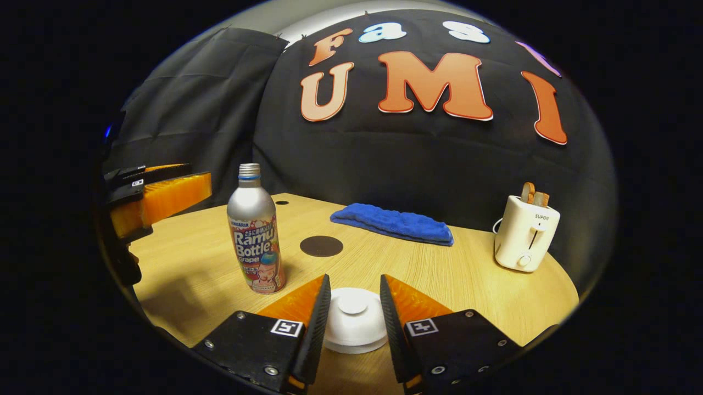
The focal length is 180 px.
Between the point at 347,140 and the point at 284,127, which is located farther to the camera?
the point at 284,127

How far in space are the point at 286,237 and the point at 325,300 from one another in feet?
1.059

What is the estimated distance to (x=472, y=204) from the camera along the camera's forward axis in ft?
1.442

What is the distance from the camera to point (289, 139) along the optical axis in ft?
2.442

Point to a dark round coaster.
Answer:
[321, 246]

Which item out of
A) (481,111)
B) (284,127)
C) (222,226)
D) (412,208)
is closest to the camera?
(481,111)

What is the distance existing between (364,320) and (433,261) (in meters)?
0.270

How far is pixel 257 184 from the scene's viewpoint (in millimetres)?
182

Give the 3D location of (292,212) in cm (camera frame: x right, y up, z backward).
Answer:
(-21.2, -4.2, -58.7)

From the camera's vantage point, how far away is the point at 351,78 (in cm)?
51.6

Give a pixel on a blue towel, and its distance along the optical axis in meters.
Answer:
(392, 224), 0.464 meters

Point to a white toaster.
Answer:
(525, 233)

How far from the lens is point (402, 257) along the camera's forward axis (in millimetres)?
341

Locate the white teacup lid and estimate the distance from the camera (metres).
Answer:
[353,320], 0.101 metres

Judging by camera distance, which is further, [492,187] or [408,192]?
[408,192]

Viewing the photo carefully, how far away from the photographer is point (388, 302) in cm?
10.0

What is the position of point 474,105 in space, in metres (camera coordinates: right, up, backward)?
(0.342, 0.307, -0.329)

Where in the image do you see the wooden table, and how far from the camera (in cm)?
(467,274), 25.7 cm

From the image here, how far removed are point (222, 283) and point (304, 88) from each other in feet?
2.874

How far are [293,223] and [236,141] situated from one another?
699mm

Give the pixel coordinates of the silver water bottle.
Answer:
[254, 230]

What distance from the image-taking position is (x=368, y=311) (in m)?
0.109

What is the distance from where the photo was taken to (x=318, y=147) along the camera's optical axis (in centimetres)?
66.9
